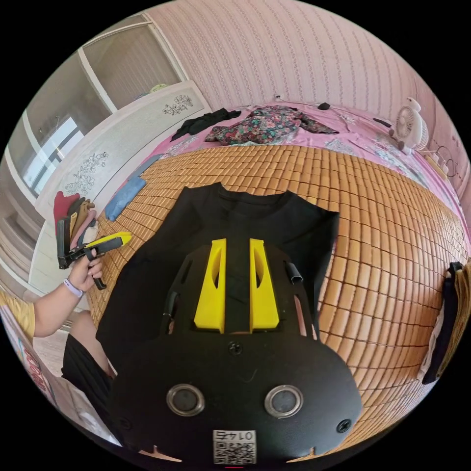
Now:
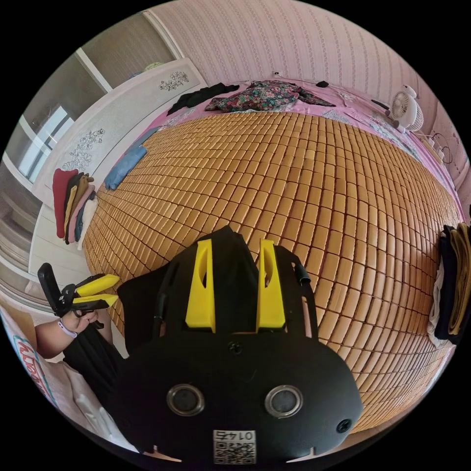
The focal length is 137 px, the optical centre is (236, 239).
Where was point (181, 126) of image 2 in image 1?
[181, 157]
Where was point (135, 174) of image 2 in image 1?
[132, 209]
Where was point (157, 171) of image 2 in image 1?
[152, 212]
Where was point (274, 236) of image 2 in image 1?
hidden
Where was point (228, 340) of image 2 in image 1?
on the gripper
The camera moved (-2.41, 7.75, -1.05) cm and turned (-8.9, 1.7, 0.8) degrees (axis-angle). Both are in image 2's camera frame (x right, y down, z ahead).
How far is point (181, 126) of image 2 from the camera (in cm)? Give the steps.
Match in image 1: (181, 157)
Lens distortion: too large to triangulate
Depth ~ 50.8 cm
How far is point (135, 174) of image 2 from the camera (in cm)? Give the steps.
Match in image 1: (132, 209)
Lens distortion: too large to triangulate
Depth ~ 43.7 cm
